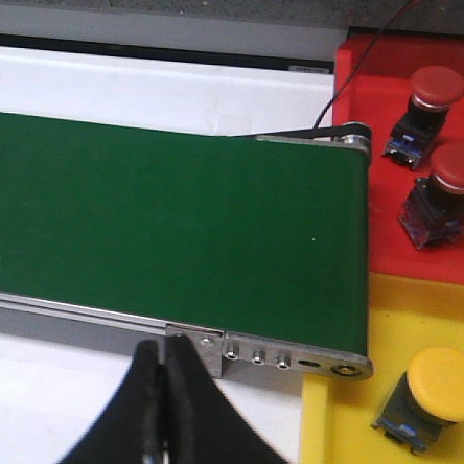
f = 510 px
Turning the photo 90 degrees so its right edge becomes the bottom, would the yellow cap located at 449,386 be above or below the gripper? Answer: below
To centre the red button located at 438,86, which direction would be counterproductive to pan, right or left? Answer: left
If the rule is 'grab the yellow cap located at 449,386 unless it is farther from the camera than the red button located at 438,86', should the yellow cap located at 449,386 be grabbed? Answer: yes
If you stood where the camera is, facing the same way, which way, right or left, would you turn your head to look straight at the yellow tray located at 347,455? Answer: right
